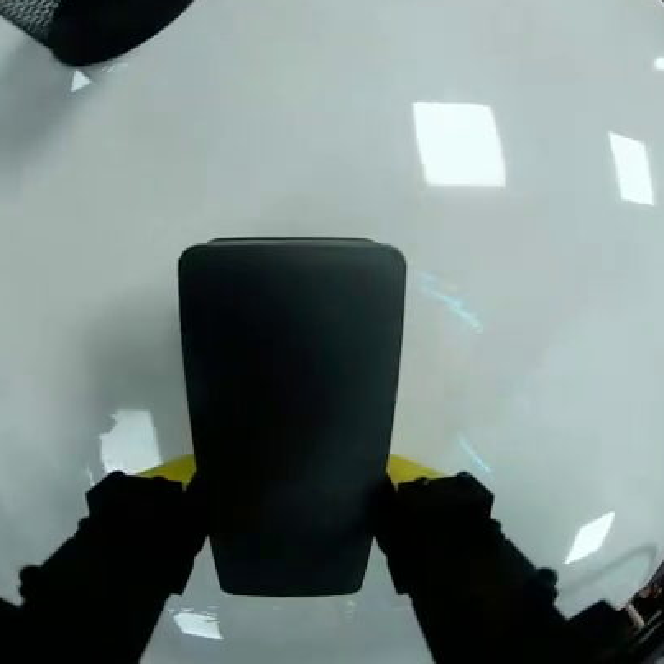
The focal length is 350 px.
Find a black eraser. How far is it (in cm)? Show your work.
Pixel: (293, 390)
Endpoints: (189, 416), (393, 416)
Size in the image = 393 - 189 = 204 px
Actual size ≈ 5.0 cm
Distance = focal length × actual size / size in the image = 350 × 5.0 / 204 = 8.6 cm
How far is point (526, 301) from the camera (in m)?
0.098
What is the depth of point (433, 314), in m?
0.102
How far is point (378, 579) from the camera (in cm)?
12.1
